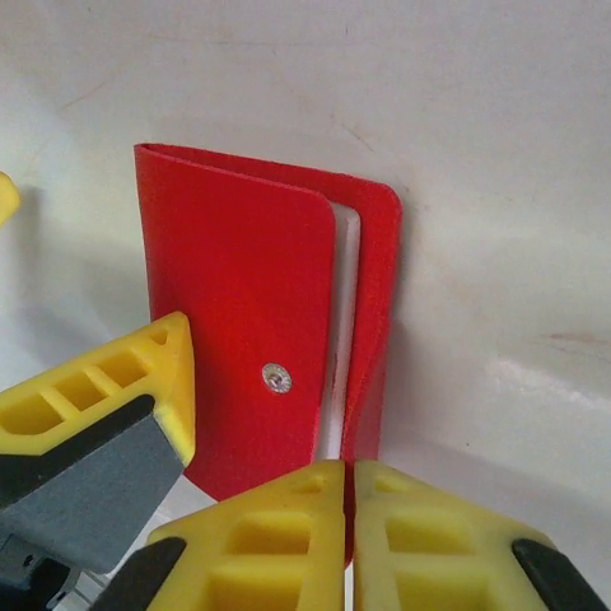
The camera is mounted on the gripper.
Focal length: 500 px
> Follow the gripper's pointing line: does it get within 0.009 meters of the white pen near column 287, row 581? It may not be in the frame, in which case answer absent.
absent
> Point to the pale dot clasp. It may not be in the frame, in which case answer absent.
column 275, row 377
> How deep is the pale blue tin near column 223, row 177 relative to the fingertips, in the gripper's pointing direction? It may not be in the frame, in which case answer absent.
absent
